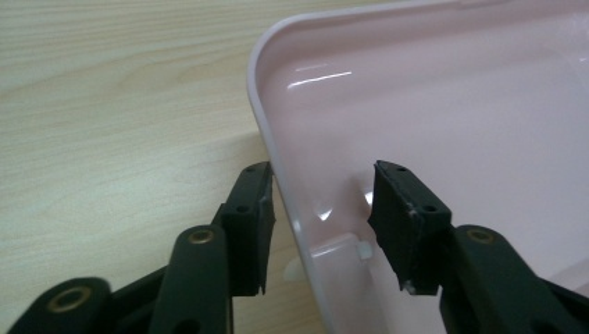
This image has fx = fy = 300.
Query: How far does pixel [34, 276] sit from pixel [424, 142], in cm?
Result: 21.7 cm
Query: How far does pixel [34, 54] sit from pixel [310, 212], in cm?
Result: 17.9 cm
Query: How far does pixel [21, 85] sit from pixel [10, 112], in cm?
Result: 1.6 cm
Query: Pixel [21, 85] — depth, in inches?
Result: 6.5 in
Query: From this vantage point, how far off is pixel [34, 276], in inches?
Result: 6.1 in
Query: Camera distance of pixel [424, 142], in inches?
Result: 6.3 in
